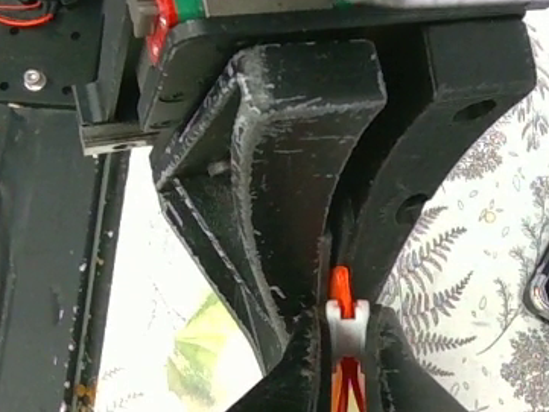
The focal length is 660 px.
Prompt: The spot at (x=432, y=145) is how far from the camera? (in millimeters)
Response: 117 mm

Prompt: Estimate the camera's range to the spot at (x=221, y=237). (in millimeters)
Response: 164 mm

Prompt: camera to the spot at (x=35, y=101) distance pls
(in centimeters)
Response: 45.3 cm

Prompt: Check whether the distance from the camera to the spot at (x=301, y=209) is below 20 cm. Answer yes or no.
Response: yes

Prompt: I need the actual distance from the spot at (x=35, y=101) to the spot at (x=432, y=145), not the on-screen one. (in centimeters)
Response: 38.6 cm

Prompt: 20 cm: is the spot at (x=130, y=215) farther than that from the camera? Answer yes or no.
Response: yes

